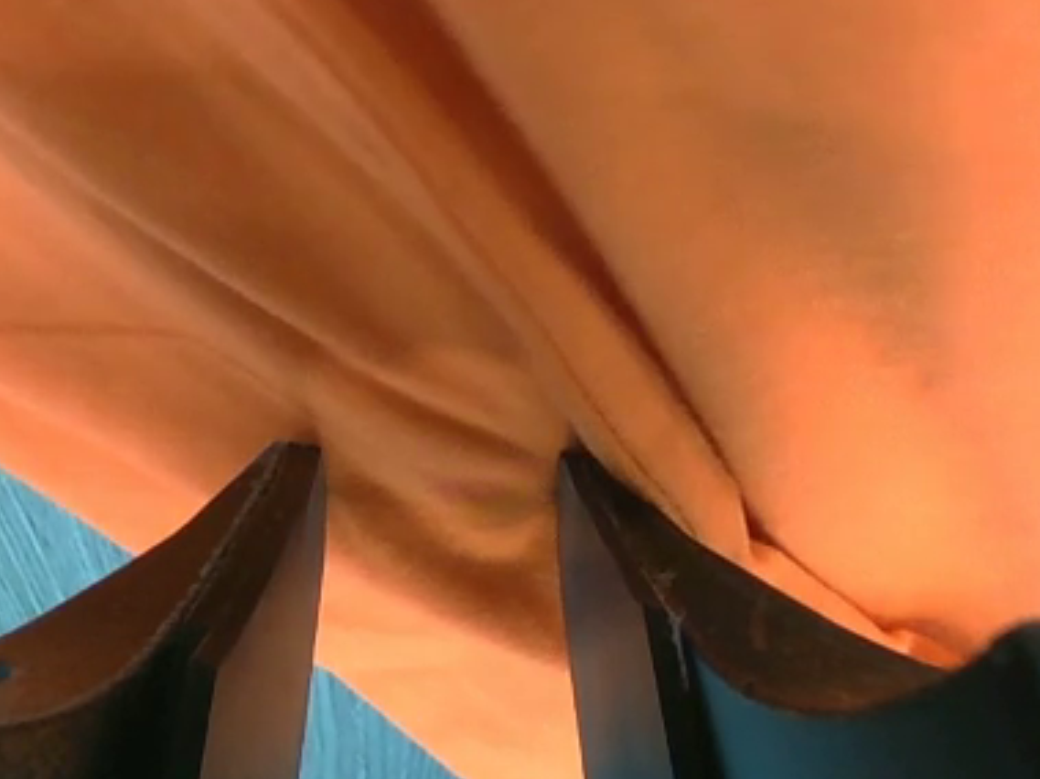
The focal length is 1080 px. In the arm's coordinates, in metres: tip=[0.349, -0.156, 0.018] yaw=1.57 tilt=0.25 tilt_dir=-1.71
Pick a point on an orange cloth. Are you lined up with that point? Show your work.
Orange cloth: at (434, 72)
Spot straight below the gripper: (439, 464)
Offset right in the picture ≈ -0.001 m
Offset up in the picture ≈ 0.061 m
Picture right, in the arm's axes = (cos(yaw), sin(yaw)) = (cos(1.57), sin(1.57)) = (0.001, 1.000)
Picture up, in the arm's axes = (-sin(yaw), cos(yaw)) = (-1.000, 0.001)
Move = offset right · picture right + offset up · picture up = -0.001 · (0.001, 1.000) + 0.061 · (-1.000, 0.001) = (-0.061, -0.001) m
Goal = tip + move = (0.349, -0.156) + (-0.061, -0.001) = (0.288, -0.157) m
Length of the move = √((-0.061)² + (-0.001)²) = 0.061 m
Lined up (within 0.02 m)? 0.061 ≥ 0.02, so no
